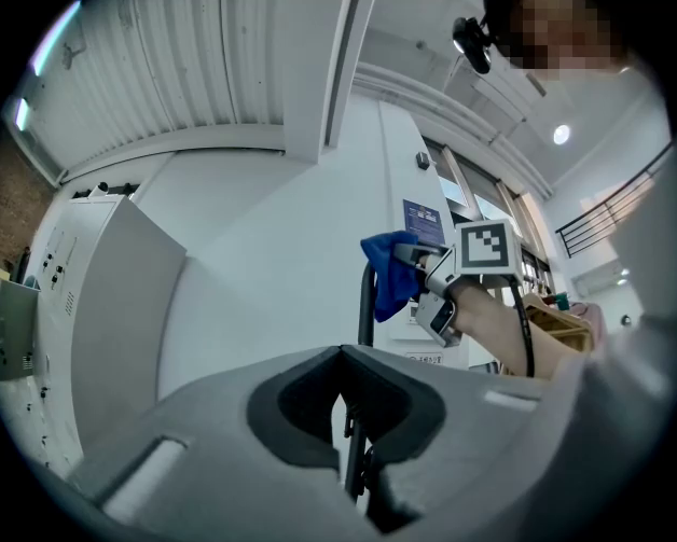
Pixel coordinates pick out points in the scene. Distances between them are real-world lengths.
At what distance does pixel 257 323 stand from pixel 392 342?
60.1cm

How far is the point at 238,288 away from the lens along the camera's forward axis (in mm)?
648

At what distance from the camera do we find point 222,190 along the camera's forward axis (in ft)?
2.614

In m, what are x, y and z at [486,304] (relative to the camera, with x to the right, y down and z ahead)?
(0.182, 0.042, 0.156)

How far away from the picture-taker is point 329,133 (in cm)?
99.0

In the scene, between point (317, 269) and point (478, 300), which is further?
point (317, 269)

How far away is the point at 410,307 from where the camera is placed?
2.418 feet

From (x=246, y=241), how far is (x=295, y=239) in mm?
245

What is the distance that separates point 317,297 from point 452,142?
12.309ft

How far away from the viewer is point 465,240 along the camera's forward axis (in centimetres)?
16.1

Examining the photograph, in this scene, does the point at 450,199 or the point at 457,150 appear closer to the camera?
the point at 450,199

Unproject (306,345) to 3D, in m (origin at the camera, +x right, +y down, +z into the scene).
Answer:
(-0.131, 0.306, 0.628)

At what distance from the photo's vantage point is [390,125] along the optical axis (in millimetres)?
1438

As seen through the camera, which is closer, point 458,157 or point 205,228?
point 205,228

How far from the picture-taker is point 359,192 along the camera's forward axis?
0.955 metres

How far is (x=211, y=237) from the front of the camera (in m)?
0.697

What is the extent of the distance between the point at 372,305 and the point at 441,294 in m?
0.108

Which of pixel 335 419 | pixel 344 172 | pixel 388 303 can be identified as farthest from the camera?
pixel 344 172

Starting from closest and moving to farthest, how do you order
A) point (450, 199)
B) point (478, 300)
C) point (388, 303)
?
point (478, 300), point (388, 303), point (450, 199)

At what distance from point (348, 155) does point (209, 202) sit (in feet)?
3.297

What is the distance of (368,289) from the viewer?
0.265 meters

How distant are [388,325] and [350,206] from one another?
2.229 feet

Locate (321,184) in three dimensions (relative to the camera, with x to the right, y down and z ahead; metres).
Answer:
(-0.103, -0.529, 0.923)
